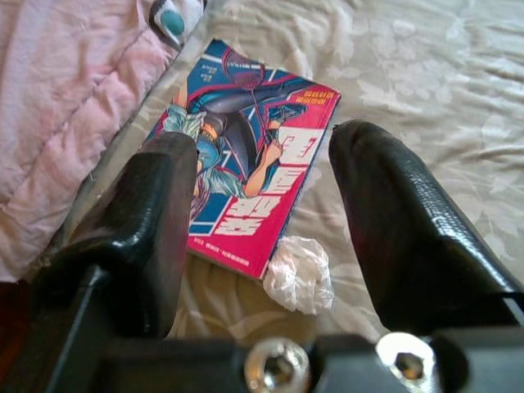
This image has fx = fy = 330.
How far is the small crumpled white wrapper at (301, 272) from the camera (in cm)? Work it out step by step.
True size ~ 5.6 cm
Edge pixels: (293, 310), (310, 238)
Apparent size = sqrt((310 - 293)**2 + (310 - 238)**2) = 74 px
Depth = focal length * true size / apparent size = 330 * 5.6 / 74 = 25.0 cm
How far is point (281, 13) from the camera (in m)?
0.401
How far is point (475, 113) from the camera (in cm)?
34.2
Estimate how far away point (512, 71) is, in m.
0.369
